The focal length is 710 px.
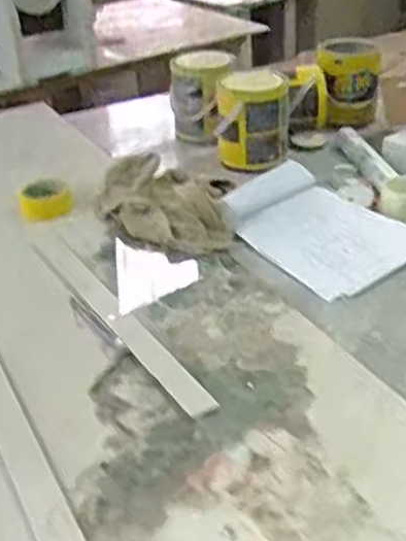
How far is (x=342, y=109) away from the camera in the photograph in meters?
1.536

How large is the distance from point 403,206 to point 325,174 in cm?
27.9

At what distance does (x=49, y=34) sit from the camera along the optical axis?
2.427 metres

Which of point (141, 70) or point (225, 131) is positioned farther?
point (141, 70)

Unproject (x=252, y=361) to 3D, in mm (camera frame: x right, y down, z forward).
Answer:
(66, 120, 929)

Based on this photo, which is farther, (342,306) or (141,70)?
(141,70)

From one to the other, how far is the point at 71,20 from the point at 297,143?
118.6 centimetres

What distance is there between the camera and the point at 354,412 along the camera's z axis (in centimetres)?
84.5

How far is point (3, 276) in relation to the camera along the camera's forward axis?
1242 mm

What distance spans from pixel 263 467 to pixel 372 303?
0.361 m

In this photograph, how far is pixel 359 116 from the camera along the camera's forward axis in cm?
156.3

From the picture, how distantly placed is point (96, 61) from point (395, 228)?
5.538 ft

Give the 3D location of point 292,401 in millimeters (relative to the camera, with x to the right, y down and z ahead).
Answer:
(110, 161, 865)

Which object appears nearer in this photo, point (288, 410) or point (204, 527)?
point (204, 527)

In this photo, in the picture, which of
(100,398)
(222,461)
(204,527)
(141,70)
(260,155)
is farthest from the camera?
(141,70)

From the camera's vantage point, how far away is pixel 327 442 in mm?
810

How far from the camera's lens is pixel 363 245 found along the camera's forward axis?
1127 mm

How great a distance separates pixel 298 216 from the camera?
1.199 metres

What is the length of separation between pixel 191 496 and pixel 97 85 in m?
2.141

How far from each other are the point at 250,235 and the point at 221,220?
58 millimetres

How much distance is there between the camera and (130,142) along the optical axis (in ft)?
5.654

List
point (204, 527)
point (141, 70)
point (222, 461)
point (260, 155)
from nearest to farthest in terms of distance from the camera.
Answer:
1. point (204, 527)
2. point (222, 461)
3. point (260, 155)
4. point (141, 70)

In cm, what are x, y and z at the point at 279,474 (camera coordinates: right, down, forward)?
(8.3, 22.1, 75.9)
